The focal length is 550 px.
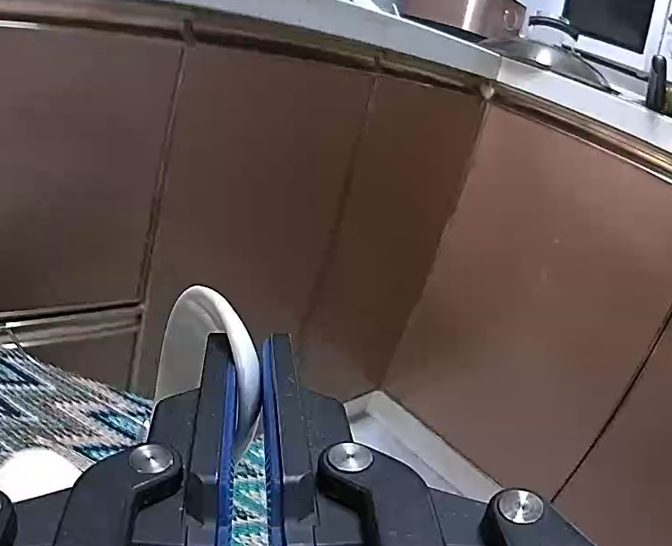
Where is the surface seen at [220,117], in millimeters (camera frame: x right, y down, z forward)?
(-122, -166, 565)

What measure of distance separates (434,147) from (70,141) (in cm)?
58.8

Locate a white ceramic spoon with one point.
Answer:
(185, 349)

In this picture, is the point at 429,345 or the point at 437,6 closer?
the point at 429,345

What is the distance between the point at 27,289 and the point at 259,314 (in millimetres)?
345

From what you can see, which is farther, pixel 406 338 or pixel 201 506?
pixel 406 338

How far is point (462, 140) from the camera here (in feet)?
3.03

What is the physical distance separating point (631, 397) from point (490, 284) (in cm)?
32.9

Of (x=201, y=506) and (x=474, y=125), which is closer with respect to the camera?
(x=201, y=506)

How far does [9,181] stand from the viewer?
0.43 meters

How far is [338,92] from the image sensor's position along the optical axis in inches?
26.24

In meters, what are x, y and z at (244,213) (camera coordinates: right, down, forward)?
(-0.110, -0.072, 0.661)

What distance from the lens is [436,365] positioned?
1.07m

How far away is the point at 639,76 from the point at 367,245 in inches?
33.81

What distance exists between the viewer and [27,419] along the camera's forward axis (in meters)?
0.35

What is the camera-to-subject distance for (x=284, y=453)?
0.270ft

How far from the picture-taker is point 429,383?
1089 millimetres

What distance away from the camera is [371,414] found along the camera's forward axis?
3.938ft
